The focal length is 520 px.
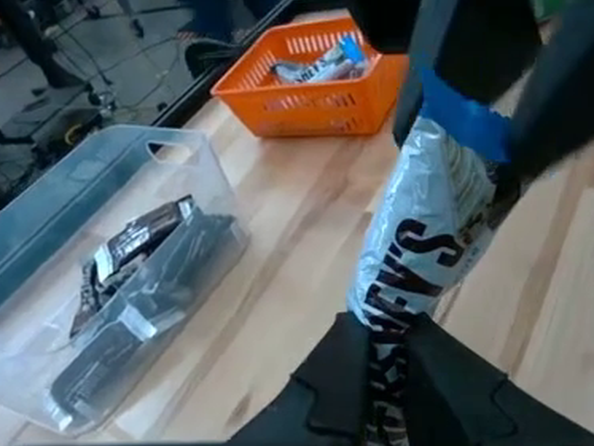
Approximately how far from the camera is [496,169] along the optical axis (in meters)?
0.089

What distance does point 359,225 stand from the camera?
0.345 m

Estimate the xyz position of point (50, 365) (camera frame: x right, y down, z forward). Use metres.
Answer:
(-0.169, 0.099, 0.363)

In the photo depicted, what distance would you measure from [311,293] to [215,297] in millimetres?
71

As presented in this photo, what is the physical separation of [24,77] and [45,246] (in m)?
4.224

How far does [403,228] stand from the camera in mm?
90

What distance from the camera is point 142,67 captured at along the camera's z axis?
3.588m

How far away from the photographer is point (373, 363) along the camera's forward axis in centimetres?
8.9

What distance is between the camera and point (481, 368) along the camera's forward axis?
76mm

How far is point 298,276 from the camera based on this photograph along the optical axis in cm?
33.3

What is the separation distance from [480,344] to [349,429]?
0.683 ft

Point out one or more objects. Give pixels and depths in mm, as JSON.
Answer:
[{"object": "blue-and-white candy bar", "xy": [421, 250], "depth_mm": 89}]

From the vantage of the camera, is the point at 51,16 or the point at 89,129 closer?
the point at 89,129

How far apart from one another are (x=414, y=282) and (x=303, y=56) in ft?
1.479

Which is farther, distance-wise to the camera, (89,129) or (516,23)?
(89,129)

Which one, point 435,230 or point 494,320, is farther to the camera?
point 494,320

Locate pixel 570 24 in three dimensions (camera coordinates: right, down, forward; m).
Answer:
(0.050, -0.036, 0.091)

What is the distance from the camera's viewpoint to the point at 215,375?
0.982 ft
